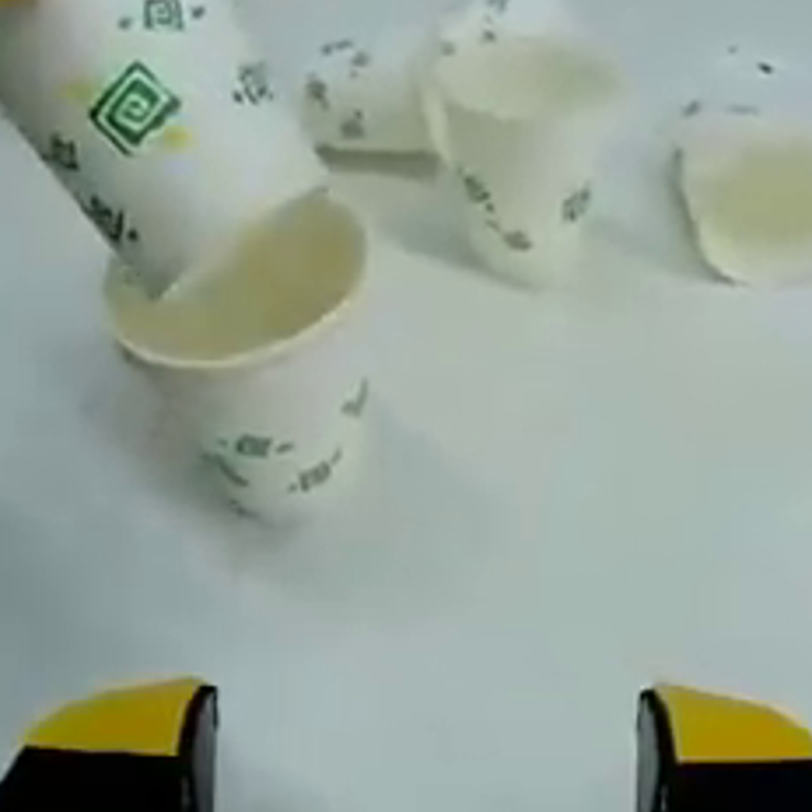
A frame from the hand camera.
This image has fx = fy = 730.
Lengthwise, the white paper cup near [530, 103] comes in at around 3.8 inches.
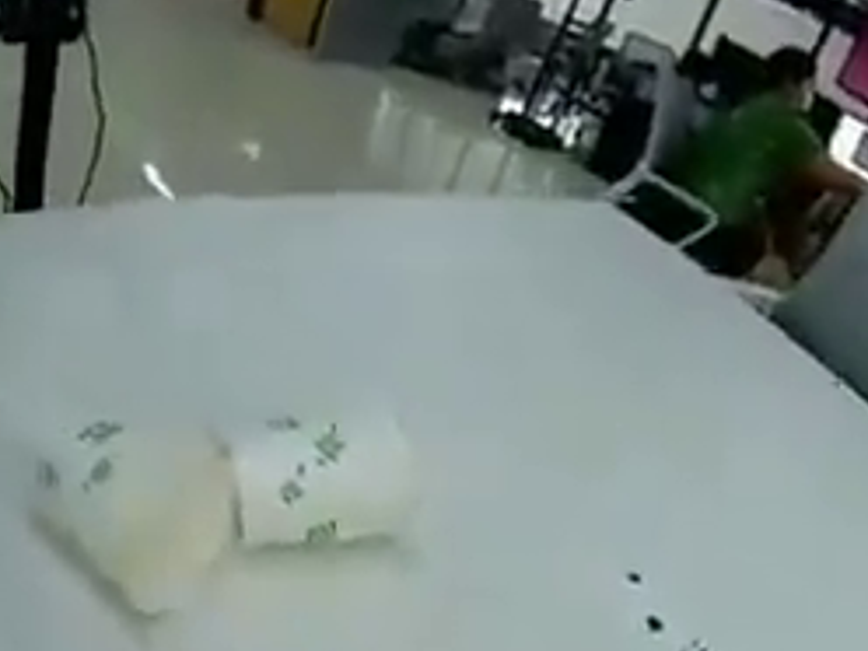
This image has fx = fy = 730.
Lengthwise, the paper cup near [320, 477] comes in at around 3.2 inches.
